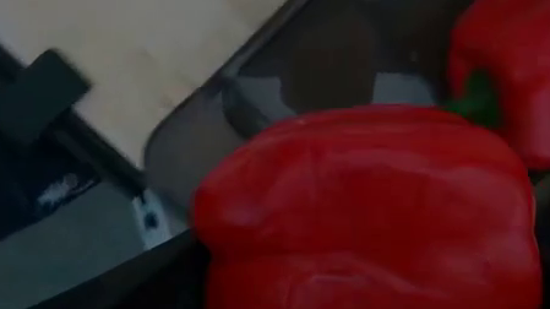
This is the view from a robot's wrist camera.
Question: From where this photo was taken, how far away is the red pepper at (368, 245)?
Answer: 3.0in.

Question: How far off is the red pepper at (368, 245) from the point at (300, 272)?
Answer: 0.6in.

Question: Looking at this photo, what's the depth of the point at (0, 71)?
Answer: 8.3in.

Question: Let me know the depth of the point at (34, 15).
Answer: 7.9in.

